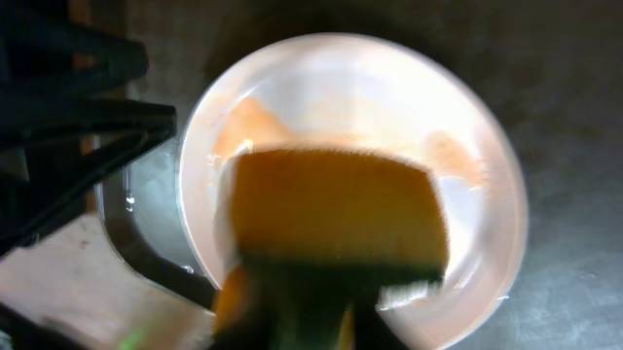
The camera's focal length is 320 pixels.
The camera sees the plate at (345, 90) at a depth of 7 in.
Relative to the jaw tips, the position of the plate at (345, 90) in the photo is higher.
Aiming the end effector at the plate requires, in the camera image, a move up.
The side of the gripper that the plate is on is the right.
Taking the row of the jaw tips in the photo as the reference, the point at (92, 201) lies above it.
